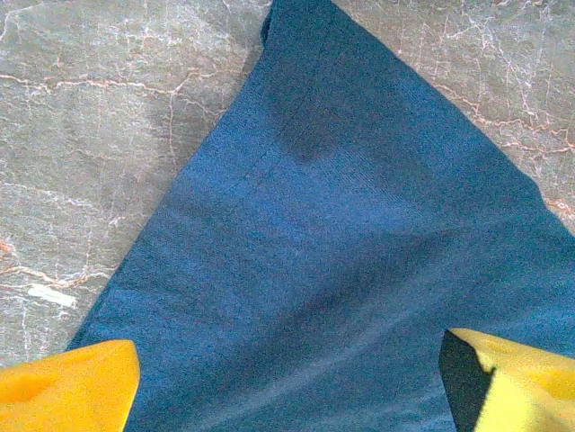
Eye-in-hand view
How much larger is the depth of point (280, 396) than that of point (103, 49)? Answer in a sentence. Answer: It's 2.0 inches deeper.
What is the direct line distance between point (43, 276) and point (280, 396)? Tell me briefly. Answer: Close to 4.5 inches.
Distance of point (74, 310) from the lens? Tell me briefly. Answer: 5.4 inches, roughly.
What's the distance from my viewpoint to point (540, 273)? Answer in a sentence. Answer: I'd say 7.4 inches.
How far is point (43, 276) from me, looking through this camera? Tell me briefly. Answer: 5.2 inches, roughly.
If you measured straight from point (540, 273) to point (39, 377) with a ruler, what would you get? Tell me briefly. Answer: Straight line: 8.7 inches.
